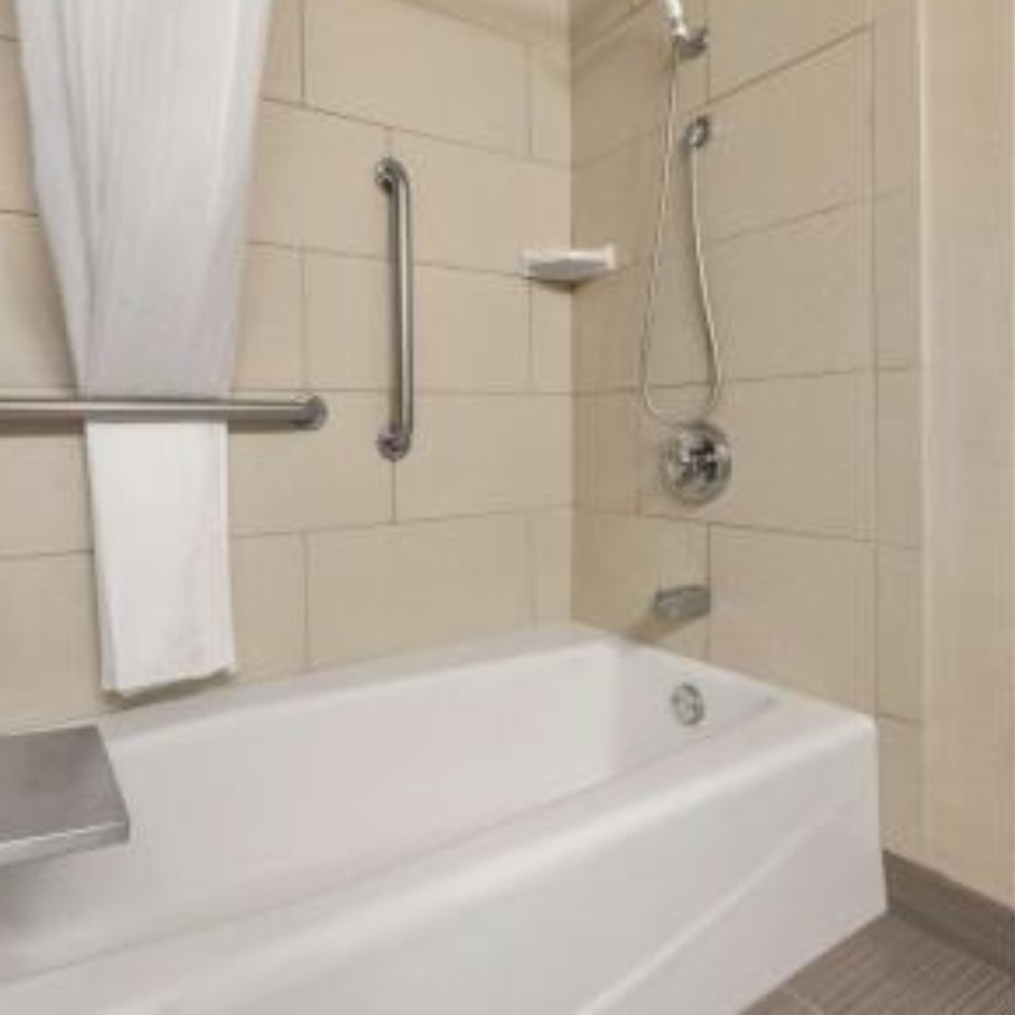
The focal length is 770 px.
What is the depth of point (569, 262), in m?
1.634
